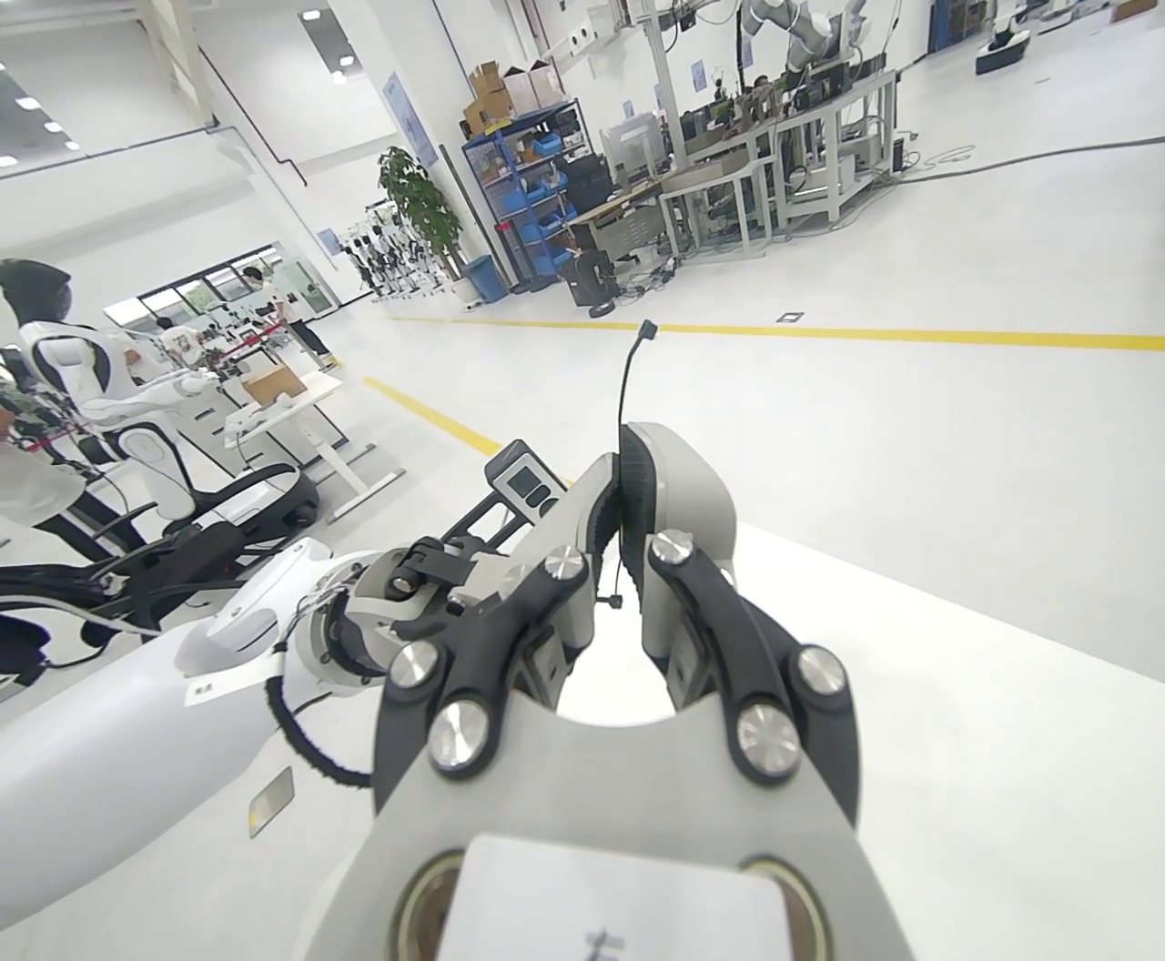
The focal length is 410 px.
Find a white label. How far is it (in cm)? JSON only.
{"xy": [528, 899], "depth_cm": 4.3}
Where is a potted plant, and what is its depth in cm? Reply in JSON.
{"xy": [406, 181], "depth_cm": 465.8}
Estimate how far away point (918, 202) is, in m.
3.043
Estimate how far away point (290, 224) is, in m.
5.676
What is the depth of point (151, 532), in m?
2.050
